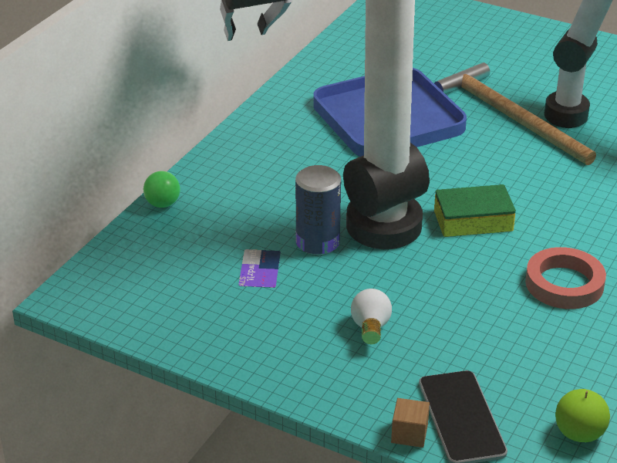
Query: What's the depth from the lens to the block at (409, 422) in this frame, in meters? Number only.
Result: 1.66
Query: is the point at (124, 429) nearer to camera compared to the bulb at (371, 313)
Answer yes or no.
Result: no
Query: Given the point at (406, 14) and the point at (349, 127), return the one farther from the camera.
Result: point at (349, 127)
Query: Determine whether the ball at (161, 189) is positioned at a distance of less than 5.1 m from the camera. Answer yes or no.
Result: yes
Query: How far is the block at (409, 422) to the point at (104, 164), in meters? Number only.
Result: 0.72
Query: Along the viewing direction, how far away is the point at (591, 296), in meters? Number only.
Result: 1.89
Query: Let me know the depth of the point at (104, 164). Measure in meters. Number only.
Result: 2.11
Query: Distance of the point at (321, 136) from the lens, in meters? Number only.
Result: 2.25
